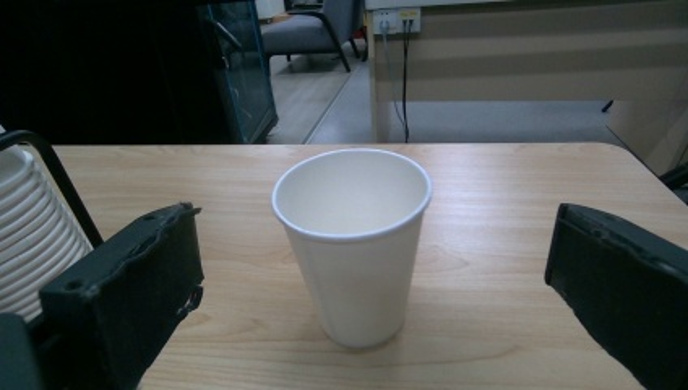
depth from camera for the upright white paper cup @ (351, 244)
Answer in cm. Roughly 13.9 centimetres
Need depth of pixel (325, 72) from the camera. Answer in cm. Roughly 317.0 centimetres
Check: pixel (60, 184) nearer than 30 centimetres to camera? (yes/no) Yes
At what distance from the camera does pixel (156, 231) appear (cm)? Roughly 7.3 centimetres
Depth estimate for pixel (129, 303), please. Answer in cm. Roughly 6.1 centimetres
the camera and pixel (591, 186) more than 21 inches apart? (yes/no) No
